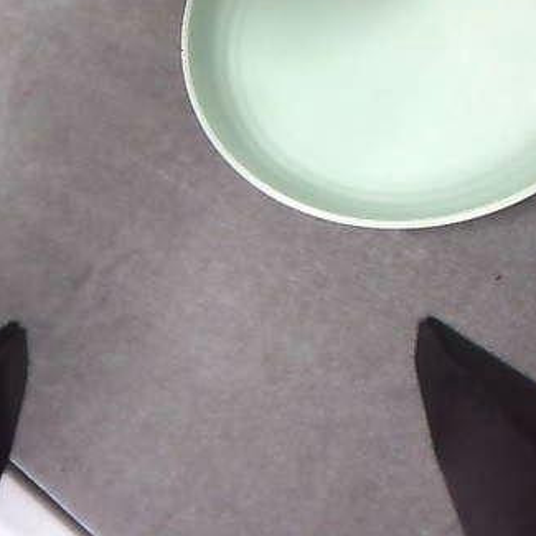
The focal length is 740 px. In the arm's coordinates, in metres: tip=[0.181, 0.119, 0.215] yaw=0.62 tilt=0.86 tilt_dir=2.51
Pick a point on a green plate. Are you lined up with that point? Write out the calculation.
Green plate: pixel (423, 20)
Where the gripper would land, going straight down: (390, 442)
Gap right in the picture: about 0.032 m
Gap up in the picture: about 0.182 m
Picture right, in the arm's axes = (cos(yaw), sin(yaw)) = (cos(0.62), sin(0.62)) = (0.814, 0.581)
Picture up, in the arm's axes = (-sin(yaw), cos(yaw)) = (-0.581, 0.814)
Move = gap right * picture right + gap up * picture up = 0.032 * (0.814, 0.581) + 0.182 * (-0.581, 0.814) = (-0.080, 0.167) m
New position = tip + move = (0.181, 0.119) + (-0.080, 0.167) = (0.101, 0.286) m
Distance to move = sqrt((-0.080)^2 + 0.167^2) = 0.185 m
Lined up (within 0.02 m)? 0.185 >= 0.02, so no
